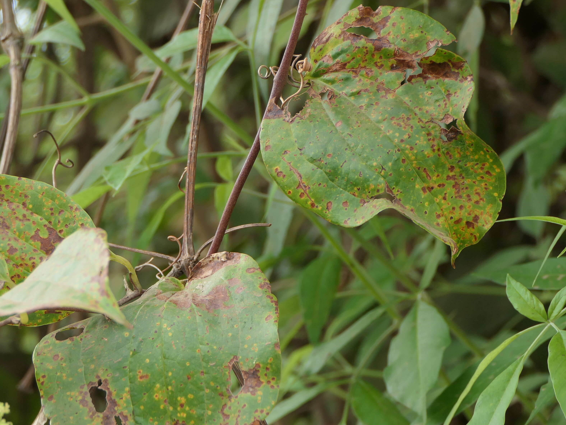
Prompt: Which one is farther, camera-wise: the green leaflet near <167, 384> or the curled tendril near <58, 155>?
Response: The curled tendril

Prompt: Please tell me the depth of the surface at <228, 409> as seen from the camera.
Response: ~305 mm

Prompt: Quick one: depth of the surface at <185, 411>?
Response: ~306 mm

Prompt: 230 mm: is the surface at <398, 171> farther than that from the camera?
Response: Yes

